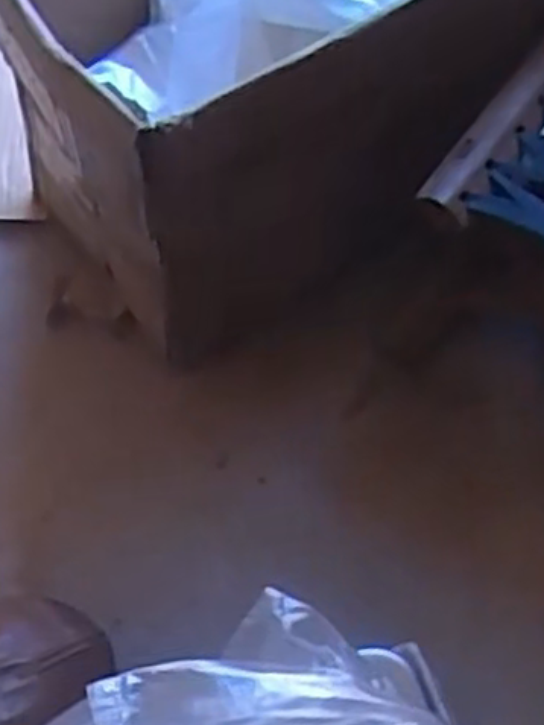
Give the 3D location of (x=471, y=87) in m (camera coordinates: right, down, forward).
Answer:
(0.113, -0.155, 0.578)

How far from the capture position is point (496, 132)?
1.869 feet

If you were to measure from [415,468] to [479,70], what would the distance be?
0.251 m

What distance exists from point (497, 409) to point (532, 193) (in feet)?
0.533

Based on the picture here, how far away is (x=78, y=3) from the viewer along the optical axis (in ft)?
2.118

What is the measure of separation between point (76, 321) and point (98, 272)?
0.036m

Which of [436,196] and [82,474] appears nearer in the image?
[436,196]

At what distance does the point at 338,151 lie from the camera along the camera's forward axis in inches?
21.01

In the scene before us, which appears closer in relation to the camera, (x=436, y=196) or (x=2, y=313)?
(x=436, y=196)

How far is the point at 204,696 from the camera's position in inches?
9.66

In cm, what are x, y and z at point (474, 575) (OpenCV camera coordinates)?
(12.9, 13.6, 63.7)

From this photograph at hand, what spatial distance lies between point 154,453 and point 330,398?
0.124 m

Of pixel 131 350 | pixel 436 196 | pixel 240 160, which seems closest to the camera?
pixel 240 160

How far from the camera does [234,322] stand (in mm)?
689

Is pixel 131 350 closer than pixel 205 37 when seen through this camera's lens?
No

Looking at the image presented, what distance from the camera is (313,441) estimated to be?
670 millimetres

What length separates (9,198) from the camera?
28.77 inches

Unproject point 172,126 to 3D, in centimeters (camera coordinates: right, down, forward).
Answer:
(-4.6, -10.9, 46.9)

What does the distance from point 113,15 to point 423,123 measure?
0.232m

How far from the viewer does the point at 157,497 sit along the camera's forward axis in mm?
645

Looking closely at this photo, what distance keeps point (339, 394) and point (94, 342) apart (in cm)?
17.0

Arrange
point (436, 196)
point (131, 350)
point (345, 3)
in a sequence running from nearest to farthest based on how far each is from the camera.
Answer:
point (436, 196)
point (345, 3)
point (131, 350)

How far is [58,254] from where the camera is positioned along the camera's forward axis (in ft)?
2.351
